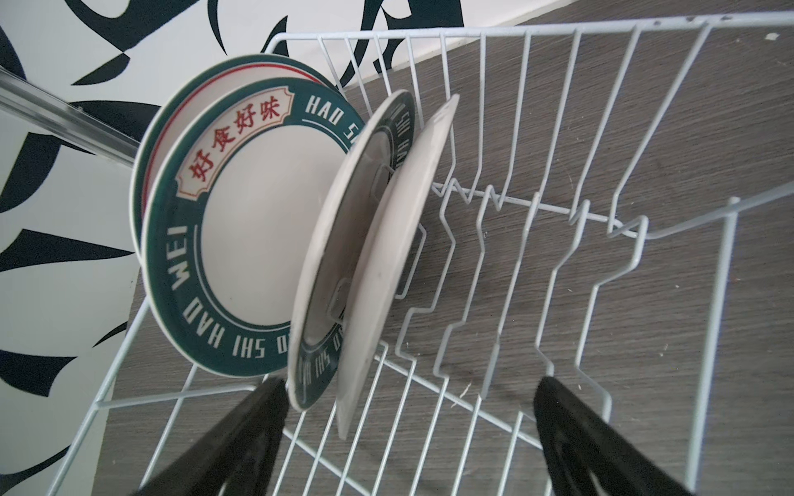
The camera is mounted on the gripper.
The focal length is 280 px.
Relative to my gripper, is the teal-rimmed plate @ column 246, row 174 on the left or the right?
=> Left.
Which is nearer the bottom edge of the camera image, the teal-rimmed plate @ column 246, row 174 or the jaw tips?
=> The jaw tips.
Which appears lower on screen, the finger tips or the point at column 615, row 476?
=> The point at column 615, row 476.
